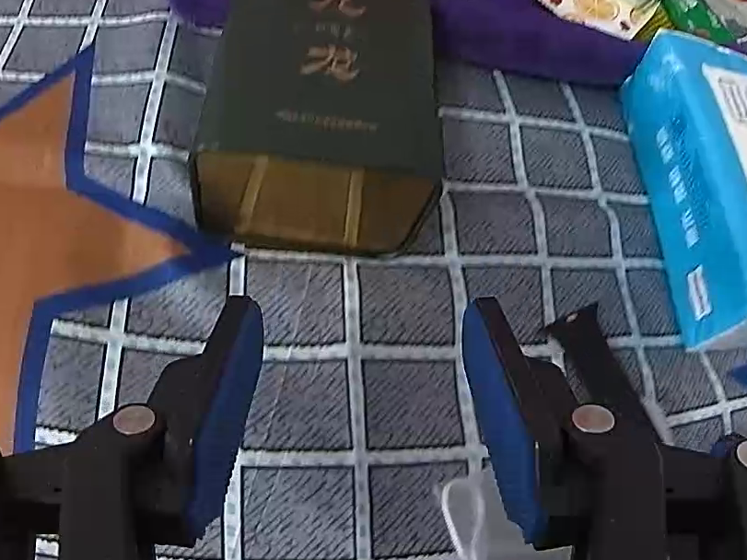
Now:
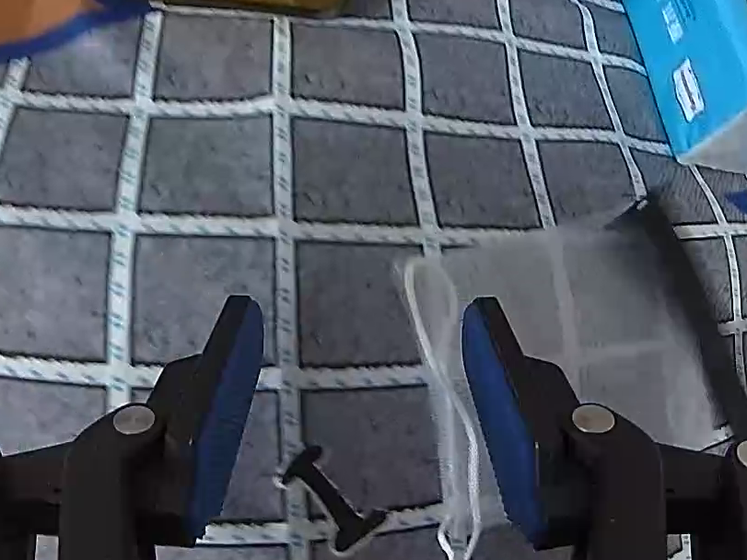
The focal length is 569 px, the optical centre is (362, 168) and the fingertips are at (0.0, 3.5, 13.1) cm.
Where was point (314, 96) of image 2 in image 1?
[380, 340]
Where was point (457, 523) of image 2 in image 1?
out of view
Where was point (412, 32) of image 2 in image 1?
[461, 267]
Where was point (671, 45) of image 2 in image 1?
[687, 248]
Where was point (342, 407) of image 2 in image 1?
out of view
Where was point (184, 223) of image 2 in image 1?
[281, 457]
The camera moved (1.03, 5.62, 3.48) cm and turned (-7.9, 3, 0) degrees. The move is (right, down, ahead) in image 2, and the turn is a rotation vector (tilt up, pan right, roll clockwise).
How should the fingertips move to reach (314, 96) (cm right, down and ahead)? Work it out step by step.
Same point in image 1: (380, 340)
Lens distortion: small
Corrected for the turn = (380, 340) rotated by (7.9, -3, 0) degrees = (350, 257)
Parallax in y = 257 - 96 = 161 px
Pixels from centre = 257 - 168 = 89 px
Depth = (focal length * move down - pixels from centre * move ahead) / parallax = (569 * 5.62 - 89 * 3.48) / 161 = (3197.78 - 309.72) / 161 = 2888.06 / 161 = 17.9 cm
Right of the camera = (x - centre x) * depth / focal length = (314 - 362) * 17.9 / 569 = -1.5 cm
Down from the camera = (y - centre y) * depth / focal length = (96 - 168) * 17.9 / 569 = -2.3 cm
Offset = (right, down, depth) - fingertips = (-1.5, -2.3, 17.9) - (0.0, 3.5, 13.1) = (-1.5, -5.8, 4.8) cm
Between the fingers? no
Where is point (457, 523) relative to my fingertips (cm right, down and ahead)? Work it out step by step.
Same point in image 1: out of view, so can't triangulate
Depth: about 12.8 cm
Right of the camera: about 2.5 cm
Down from the camera: about 9.4 cm
Offset = (right, down, depth) - fingertips = (2.5, 9.4, 12.8) - (0.0, 3.5, 13.1) = (2.5, 5.9, -0.3) cm
Between the fingers? no
